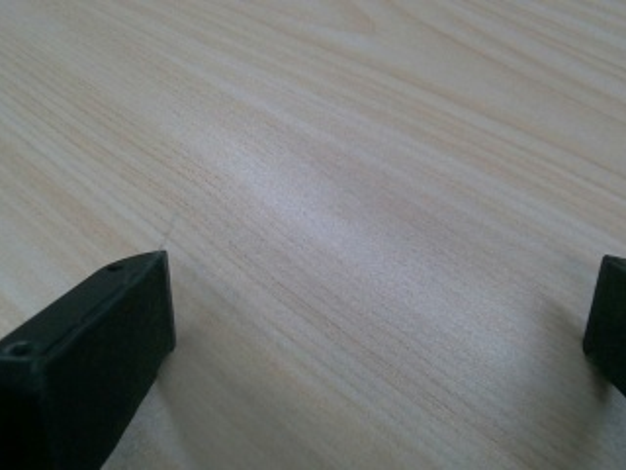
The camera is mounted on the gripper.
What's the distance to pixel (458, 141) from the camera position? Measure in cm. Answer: 11.9 centimetres.
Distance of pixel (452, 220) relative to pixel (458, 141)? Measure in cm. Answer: 2.6 centimetres.
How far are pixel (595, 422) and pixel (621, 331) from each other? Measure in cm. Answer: 2.4 centimetres.
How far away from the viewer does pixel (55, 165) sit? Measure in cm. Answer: 12.2 centimetres.
